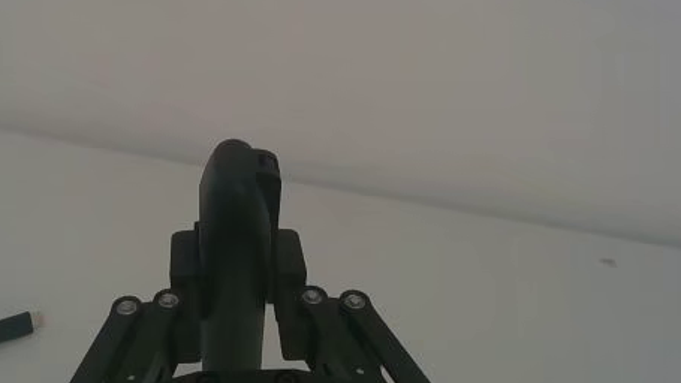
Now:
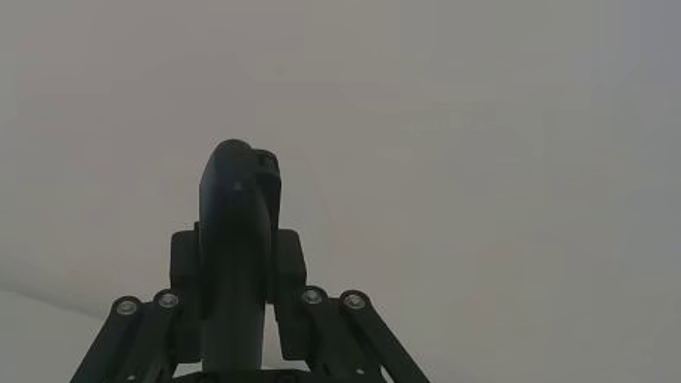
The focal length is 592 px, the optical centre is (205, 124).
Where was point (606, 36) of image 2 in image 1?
out of view
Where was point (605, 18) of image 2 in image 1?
out of view
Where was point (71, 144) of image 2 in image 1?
out of view
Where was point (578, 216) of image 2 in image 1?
[448, 10]
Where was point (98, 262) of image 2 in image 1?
[0, 78]
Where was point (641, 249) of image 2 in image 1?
[494, 38]
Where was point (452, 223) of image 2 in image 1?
[342, 22]
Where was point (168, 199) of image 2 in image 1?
[71, 9]
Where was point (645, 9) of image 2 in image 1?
out of view
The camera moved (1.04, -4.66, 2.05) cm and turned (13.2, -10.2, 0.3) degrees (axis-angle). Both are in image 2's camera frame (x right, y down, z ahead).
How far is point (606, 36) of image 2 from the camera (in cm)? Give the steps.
Match in image 1: out of view, so can't triangulate
Depth: about 34.1 cm
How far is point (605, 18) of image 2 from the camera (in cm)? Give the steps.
Match in image 1: out of view, so can't triangulate
Depth: about 34.0 cm
